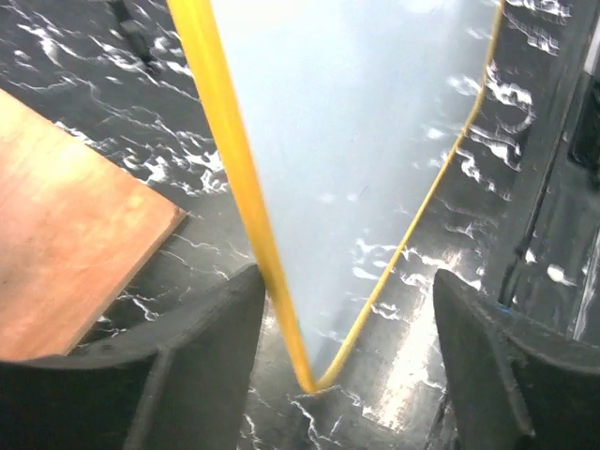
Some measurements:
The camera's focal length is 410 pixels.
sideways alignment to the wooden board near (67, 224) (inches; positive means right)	-9.4
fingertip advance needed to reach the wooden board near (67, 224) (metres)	0.137
